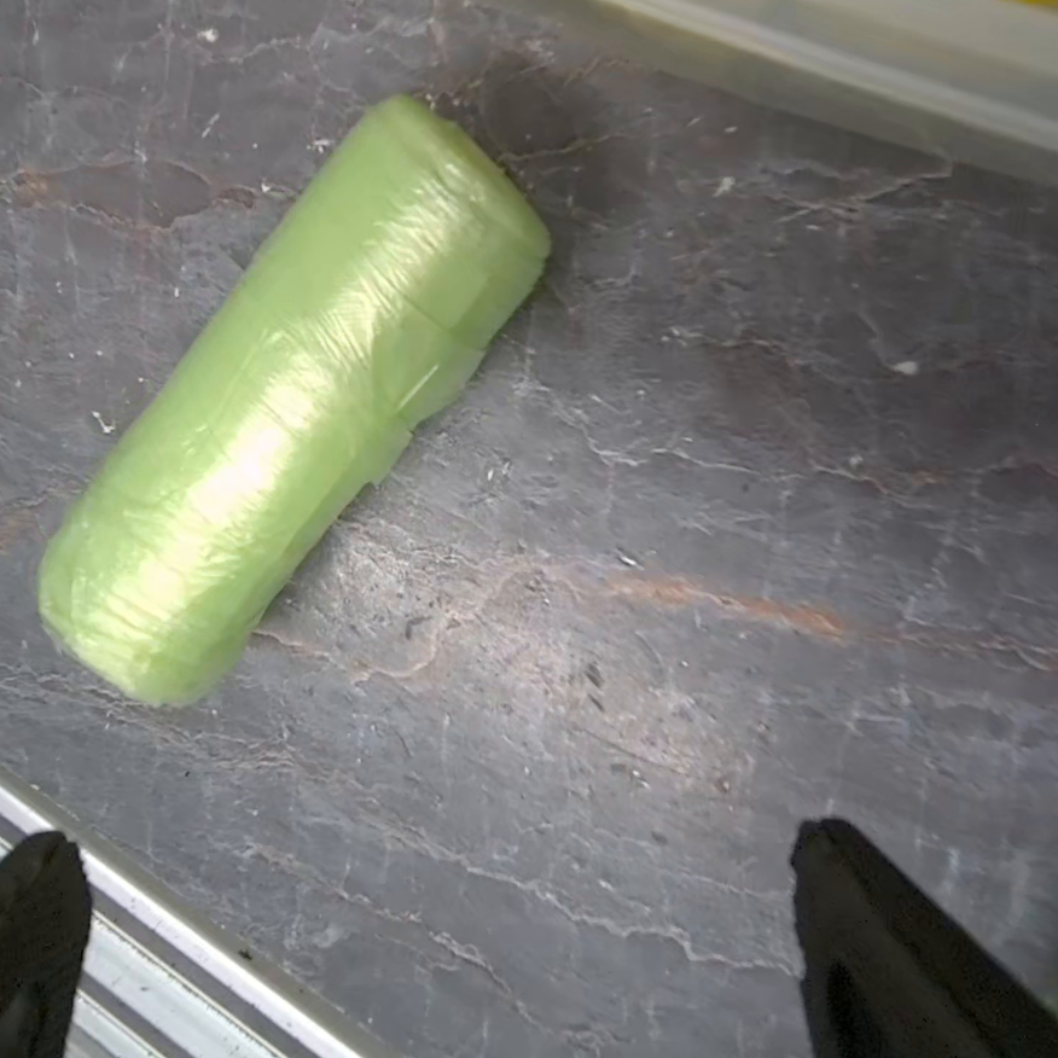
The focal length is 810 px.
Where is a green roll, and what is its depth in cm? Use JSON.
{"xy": [347, 338], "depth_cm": 16.4}
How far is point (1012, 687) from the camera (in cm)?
17.6
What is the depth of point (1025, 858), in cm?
18.0
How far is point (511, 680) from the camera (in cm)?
20.9
